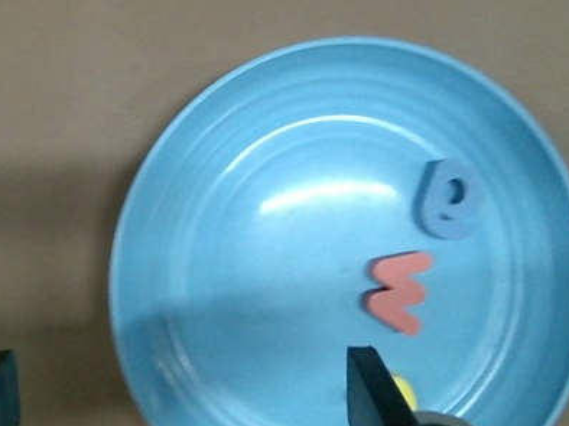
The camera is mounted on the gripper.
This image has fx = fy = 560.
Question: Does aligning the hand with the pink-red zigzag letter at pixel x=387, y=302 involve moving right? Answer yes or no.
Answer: yes

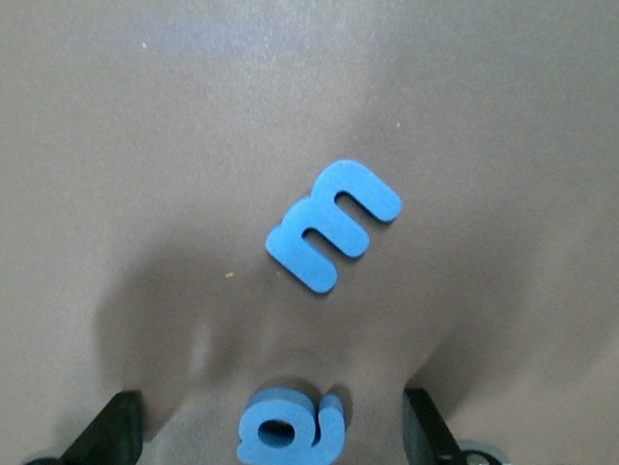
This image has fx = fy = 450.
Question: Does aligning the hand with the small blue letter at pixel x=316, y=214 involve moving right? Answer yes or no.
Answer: yes

